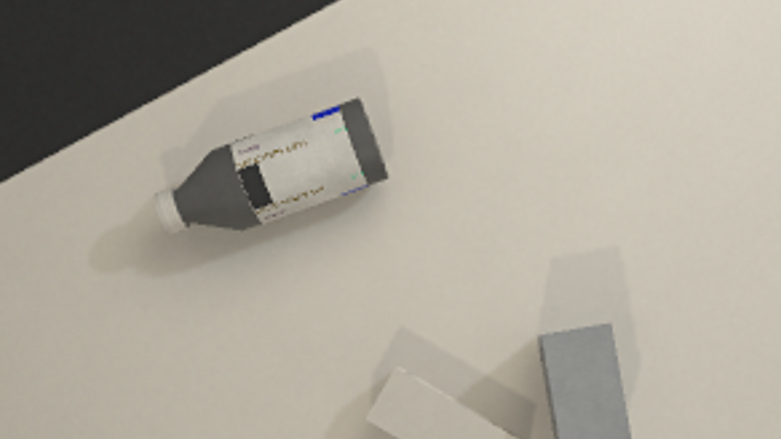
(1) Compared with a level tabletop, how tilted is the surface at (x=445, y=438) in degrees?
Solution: 0
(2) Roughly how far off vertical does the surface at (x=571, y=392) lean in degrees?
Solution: 90
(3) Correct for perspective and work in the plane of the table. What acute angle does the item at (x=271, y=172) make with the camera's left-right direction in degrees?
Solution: 19
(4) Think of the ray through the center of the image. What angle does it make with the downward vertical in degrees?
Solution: 8
